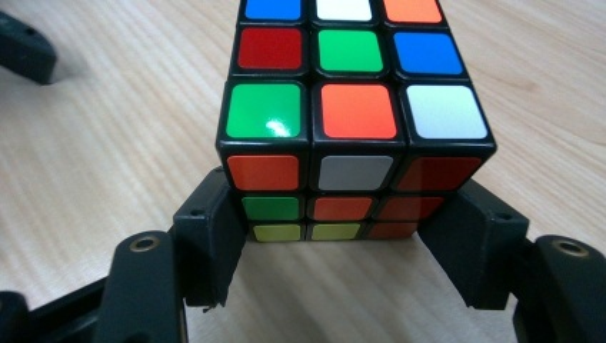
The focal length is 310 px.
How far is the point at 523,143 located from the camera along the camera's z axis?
0.434 ft

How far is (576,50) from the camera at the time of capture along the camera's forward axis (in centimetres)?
16.6

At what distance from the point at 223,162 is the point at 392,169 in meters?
0.034

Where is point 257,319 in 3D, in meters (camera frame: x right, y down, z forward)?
(-0.013, 0.045, 0.094)

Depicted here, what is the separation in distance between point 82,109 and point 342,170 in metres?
0.127

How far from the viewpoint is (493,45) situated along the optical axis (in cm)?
16.6

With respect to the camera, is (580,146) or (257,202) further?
(580,146)

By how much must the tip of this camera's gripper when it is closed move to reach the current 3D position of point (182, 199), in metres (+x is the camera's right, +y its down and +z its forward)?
(-0.053, 0.004, 0.001)

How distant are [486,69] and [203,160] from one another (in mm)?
144

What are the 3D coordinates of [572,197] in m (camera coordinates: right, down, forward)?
(0.105, 0.010, 0.120)

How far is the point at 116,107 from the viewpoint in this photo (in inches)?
5.26

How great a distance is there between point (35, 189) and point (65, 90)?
0.164 ft

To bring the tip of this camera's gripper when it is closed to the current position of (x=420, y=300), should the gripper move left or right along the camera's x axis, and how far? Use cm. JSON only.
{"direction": "right", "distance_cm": 2.9}

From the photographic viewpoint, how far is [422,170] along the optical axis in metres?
0.064

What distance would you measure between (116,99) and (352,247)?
119 millimetres

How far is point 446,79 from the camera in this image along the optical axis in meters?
0.066

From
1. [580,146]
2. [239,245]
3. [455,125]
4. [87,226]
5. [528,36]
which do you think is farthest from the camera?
[528,36]

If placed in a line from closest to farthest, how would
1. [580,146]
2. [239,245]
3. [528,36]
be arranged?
[239,245] < [580,146] < [528,36]

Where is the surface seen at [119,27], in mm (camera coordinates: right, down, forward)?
(-96, -75, 161)

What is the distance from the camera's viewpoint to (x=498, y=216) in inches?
2.59

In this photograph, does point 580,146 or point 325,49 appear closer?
point 325,49

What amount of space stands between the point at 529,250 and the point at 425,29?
5.4 cm

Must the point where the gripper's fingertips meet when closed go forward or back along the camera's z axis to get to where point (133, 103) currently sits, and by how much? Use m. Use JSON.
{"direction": "forward", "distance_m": 0.023}

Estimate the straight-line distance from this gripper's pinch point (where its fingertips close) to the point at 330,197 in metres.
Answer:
0.040

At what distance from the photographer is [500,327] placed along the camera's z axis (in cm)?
9.5

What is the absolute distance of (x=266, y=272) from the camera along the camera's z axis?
0.101m

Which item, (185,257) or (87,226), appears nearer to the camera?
(185,257)
